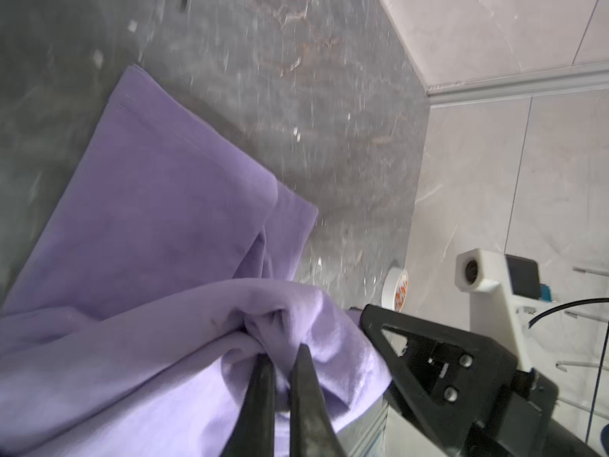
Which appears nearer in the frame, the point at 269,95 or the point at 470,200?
the point at 269,95

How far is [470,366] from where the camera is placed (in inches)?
6.25

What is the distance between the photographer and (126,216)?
0.459 feet

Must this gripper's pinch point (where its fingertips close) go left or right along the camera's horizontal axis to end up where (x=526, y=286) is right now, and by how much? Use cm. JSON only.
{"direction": "right", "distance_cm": 16.2}

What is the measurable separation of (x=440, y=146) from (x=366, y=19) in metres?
0.416

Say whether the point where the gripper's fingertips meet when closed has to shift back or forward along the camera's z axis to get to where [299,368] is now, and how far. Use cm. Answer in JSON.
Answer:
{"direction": "back", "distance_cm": 1.8}

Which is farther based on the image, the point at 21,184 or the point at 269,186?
the point at 269,186

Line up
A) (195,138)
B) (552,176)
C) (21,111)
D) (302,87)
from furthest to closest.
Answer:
1. (552,176)
2. (302,87)
3. (195,138)
4. (21,111)

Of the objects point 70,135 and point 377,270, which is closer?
point 70,135

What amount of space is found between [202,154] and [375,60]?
1.026 feet

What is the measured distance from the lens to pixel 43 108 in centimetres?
10.7

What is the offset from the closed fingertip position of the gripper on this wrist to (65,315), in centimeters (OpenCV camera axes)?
(-11.1, -0.7, 2.4)

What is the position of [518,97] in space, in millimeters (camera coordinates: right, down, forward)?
(451, -261, 570)

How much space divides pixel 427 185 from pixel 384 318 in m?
0.576

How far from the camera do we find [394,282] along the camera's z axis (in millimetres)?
524

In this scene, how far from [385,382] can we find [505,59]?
657mm

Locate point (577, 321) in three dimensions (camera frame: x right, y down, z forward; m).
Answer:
(0.493, 0.158, 0.512)

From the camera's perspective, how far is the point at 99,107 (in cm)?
12.3

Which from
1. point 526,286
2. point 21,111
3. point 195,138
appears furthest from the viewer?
point 526,286

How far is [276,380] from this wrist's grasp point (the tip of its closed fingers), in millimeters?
19

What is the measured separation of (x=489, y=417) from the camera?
15.1 cm

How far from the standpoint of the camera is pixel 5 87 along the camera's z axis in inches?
3.82

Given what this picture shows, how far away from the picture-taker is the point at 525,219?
1.851ft

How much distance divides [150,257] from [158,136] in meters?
0.070

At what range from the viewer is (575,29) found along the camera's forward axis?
44.0cm

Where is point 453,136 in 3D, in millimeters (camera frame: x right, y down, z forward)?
(354, -207, 636)

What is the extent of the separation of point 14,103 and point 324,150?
0.247 metres
